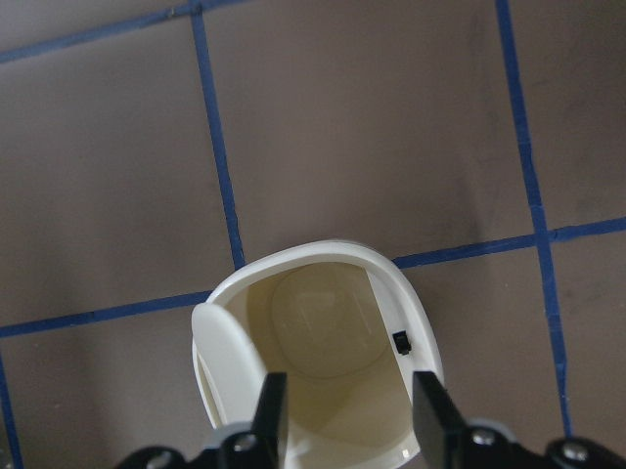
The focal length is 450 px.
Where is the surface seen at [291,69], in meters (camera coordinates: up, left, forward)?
(0.128, 0.021, 0.359)

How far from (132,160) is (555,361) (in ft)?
1.23

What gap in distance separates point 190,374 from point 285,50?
0.916ft

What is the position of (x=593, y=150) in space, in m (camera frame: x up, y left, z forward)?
(0.061, -0.207, 0.341)

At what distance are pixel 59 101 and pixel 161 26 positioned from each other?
0.11 meters

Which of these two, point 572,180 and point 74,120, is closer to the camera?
point 572,180

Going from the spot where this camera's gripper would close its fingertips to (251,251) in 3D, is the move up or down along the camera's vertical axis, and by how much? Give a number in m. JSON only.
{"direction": "up", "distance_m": 0.043}

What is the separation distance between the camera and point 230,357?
22.7cm

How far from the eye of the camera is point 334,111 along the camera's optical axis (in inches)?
14.08

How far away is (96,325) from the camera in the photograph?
0.39 m

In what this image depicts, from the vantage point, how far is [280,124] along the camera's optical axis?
1.188ft

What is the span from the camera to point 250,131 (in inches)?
14.37

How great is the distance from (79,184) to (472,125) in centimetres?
32.5

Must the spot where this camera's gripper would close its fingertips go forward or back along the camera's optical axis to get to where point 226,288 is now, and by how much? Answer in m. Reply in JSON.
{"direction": "forward", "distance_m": 0.072}

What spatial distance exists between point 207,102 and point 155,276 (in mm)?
151

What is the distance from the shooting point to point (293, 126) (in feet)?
1.19

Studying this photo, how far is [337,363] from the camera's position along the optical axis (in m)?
0.36

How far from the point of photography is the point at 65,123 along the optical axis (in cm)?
37.9

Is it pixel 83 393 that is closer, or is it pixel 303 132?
pixel 303 132

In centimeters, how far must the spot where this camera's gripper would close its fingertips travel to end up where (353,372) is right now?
20.9

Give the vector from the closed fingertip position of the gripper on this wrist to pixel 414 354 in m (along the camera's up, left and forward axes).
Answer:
(-0.003, -0.038, 0.071)

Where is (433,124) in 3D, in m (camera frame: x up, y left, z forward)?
(0.083, -0.089, 0.351)

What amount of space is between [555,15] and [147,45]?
0.32 metres

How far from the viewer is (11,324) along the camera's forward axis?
39.6cm

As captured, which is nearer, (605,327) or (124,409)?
(605,327)
